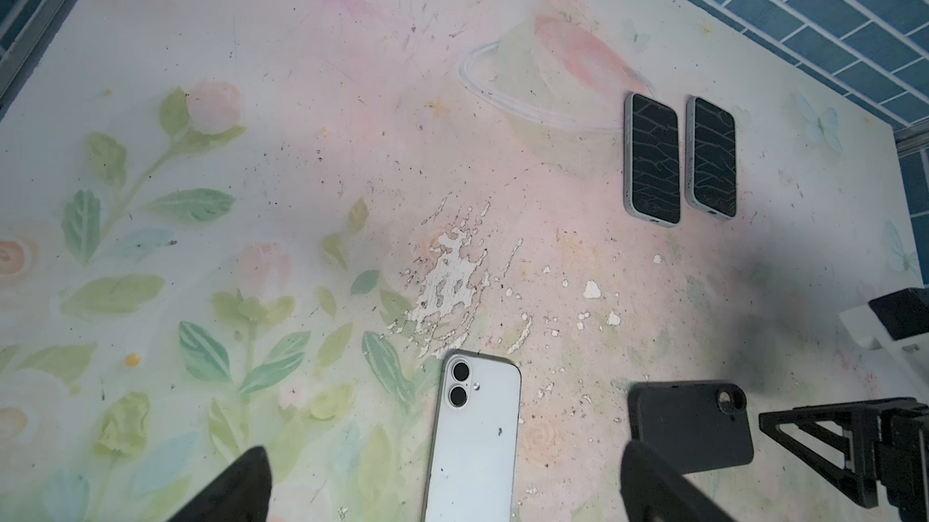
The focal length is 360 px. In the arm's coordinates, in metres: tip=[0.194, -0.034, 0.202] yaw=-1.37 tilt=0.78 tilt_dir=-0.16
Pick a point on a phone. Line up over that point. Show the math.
Phone: pixel (469, 493)
Going straight down, the gripper lands at: (355, 390)
Offset right in the picture ≈ 0.093 m
Offset up in the picture ≈ -0.075 m
Picture right, in the arm's axes = (cos(yaw), sin(yaw)) = (cos(-1.37), sin(-1.37)) = (0.199, -0.980)
Picture up, in the arm's axes = (-sin(yaw), cos(yaw)) = (0.980, 0.199)
Move = offset right × picture right + offset up × picture up = 0.093 × (0.199, -0.980) + (-0.075) × (0.980, 0.199) = (-0.055, -0.106) m
Goal = tip + move = (0.194, -0.034) + (-0.055, -0.106) = (0.139, -0.140) m
Length of the move = √((-0.055)² + (-0.106)²) = 0.119 m
Lined up before moving (within 0.02 m)? 0.119 ≥ 0.02, so no
